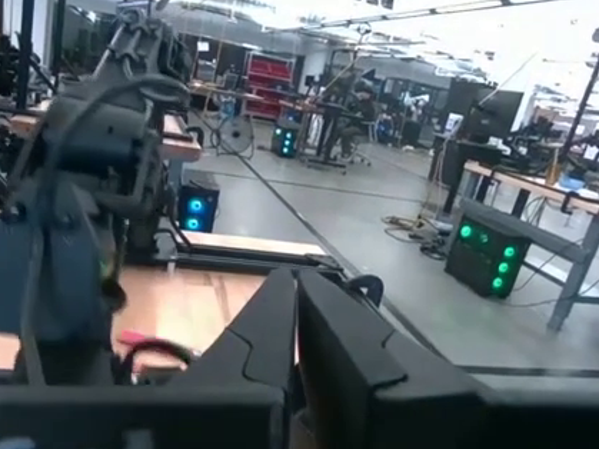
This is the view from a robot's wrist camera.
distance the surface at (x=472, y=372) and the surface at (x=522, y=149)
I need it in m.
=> roughly 2.06 meters
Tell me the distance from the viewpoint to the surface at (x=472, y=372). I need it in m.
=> 2.35 meters, roughly.
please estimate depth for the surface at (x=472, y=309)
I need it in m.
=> Approximately 3.04 meters.
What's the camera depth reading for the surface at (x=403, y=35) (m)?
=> I'd say 5.05 meters.
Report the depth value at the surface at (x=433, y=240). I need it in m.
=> It's roughly 3.97 meters from the lens.
